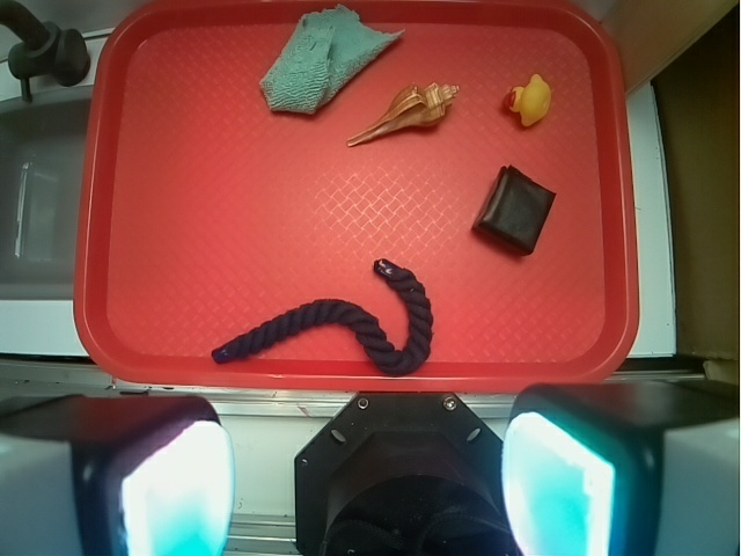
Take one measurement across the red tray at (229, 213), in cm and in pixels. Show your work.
True size ≈ 38.9 cm
Opposite edges: (82, 195), (631, 195)
Apparent size = 631 - 82 = 549 px
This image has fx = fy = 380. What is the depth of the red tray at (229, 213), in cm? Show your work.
Depth = focal length · true size / apparent size = 380 · 38.9 / 549 = 26.9 cm
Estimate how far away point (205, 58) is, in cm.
27.9
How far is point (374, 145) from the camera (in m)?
0.272
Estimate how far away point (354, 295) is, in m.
0.264
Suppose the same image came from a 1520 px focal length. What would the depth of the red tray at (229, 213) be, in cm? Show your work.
Depth = focal length · true size / apparent size = 1520 · 38.9 / 549 = 107.7 cm
